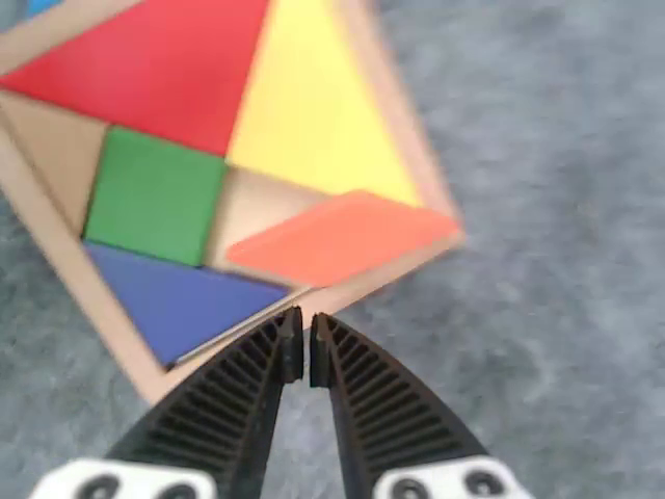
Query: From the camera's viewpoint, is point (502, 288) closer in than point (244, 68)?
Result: no
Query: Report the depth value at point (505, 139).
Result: Point (505, 139) sits about 166 millimetres away.
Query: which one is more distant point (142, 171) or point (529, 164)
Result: Point (529, 164) is the more distant one.
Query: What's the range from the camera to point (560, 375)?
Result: Around 184 millimetres.
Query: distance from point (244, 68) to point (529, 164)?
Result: Estimated: 103 millimetres.
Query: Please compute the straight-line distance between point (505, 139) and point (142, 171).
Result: Straight line: 121 millimetres.
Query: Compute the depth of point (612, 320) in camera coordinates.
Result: Point (612, 320) sits about 183 millimetres away.
